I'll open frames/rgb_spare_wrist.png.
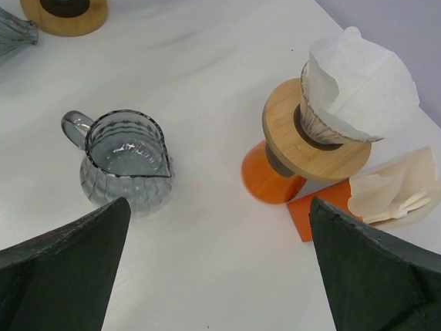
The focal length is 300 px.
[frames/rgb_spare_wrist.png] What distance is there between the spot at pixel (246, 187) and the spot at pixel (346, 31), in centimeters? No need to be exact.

22cm

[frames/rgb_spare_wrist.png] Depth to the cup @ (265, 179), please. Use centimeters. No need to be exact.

38cm

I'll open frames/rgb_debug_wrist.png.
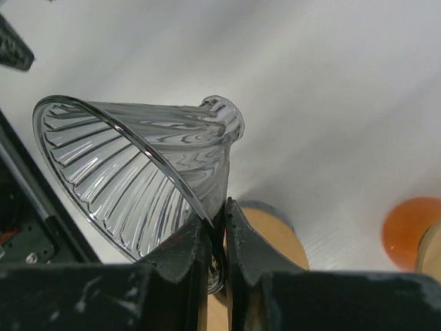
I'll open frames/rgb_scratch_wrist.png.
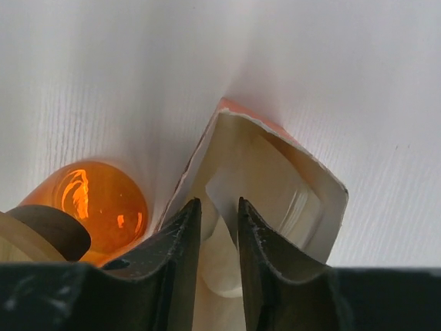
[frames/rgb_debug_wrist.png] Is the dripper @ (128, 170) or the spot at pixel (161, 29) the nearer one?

the dripper @ (128, 170)

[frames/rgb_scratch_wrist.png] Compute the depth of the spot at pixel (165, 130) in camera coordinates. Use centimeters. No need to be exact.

23cm

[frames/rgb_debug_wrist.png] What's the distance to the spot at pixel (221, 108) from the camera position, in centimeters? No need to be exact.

17cm

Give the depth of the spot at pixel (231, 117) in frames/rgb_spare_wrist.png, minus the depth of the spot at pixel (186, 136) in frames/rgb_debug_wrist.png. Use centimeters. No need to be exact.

32cm

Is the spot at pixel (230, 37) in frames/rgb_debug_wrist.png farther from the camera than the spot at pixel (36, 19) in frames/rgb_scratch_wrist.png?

yes

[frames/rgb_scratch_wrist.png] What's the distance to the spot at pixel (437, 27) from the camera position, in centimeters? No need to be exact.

20cm

